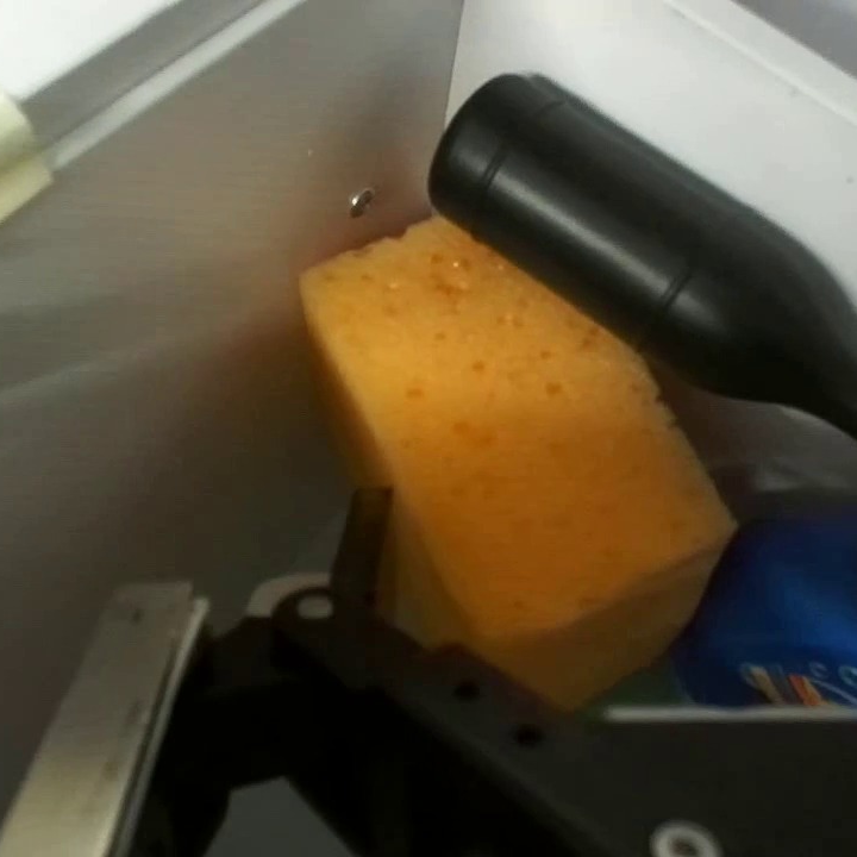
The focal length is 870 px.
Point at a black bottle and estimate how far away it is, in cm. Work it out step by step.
Position in the image: (670, 263)
Endpoints: (661, 361), (760, 214)
Size in pixels = sqrt((760 - 661)^2 + (361 - 214)^2) = 177 px
True size ≈ 3.3 cm
Distance from the camera = focal length * true size / size in pixels = 870 * 3.3 / 177 = 16.2 cm
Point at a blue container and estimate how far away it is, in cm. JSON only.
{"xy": [812, 608], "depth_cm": 16.5}
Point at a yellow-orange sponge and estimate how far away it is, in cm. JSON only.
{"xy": [515, 430], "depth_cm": 17.0}
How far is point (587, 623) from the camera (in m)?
0.158
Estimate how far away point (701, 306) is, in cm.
16.2
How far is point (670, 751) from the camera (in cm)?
8.9
